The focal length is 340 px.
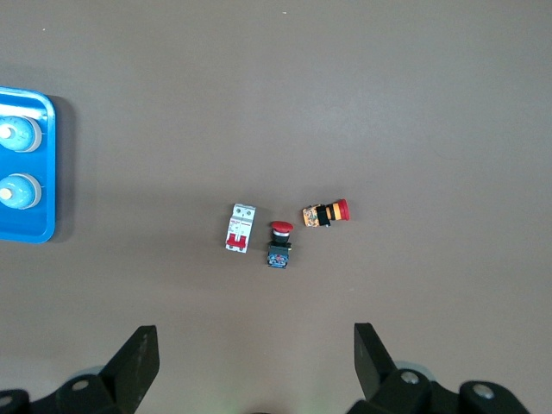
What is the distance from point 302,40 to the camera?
54.7cm

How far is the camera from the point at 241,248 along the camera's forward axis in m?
0.550

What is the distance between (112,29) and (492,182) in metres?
0.699

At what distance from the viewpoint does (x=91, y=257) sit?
623 mm

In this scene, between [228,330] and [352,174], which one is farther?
[228,330]

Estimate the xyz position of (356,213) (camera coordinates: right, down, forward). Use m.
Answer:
(0.139, 0.009, 0.593)

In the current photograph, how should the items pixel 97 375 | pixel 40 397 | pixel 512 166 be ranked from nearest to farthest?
pixel 97 375
pixel 512 166
pixel 40 397

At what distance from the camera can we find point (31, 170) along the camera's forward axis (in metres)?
0.597

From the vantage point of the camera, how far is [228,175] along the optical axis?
58.9 centimetres

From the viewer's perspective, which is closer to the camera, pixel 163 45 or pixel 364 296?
pixel 163 45

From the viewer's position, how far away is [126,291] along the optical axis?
633mm

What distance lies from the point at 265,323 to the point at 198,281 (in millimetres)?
148

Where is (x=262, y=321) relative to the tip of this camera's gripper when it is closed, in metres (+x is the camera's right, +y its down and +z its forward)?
(-0.019, 0.155, 0.471)

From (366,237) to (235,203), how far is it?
9.57 inches

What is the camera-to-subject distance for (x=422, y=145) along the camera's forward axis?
56.9cm

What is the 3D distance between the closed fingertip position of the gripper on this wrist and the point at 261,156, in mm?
444

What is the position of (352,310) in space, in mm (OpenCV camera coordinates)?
(139, 191, 625)

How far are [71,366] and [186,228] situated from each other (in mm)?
381

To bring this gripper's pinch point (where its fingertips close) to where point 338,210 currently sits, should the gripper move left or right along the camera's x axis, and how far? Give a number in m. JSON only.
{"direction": "right", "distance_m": 0.113}

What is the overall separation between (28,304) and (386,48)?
2.655 ft

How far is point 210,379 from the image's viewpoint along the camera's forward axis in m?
0.659

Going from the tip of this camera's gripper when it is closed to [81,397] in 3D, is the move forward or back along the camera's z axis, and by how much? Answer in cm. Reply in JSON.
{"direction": "back", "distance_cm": 6.6}

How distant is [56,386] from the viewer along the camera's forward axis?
0.674 meters

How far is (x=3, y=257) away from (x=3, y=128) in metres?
0.252

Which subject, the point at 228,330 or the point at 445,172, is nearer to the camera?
the point at 445,172

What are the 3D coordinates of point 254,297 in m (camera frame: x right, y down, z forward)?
(-0.044, 0.168, 0.627)

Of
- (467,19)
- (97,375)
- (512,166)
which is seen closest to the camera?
(97,375)
